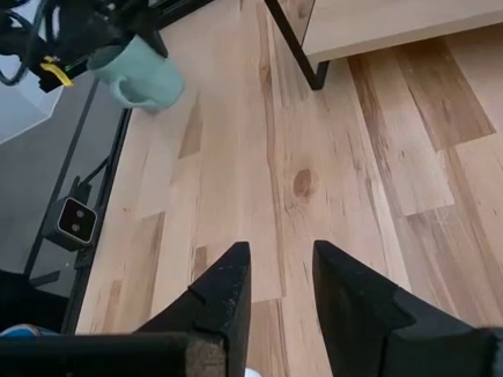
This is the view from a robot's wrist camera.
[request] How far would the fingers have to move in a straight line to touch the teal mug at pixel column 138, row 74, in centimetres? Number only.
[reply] 44.1
